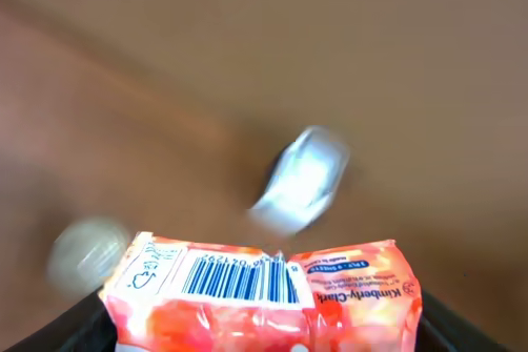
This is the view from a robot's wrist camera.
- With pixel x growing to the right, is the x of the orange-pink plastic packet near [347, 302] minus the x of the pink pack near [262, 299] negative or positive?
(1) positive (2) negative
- (1)
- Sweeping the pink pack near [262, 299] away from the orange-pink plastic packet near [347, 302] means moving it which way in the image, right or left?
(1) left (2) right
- (1)
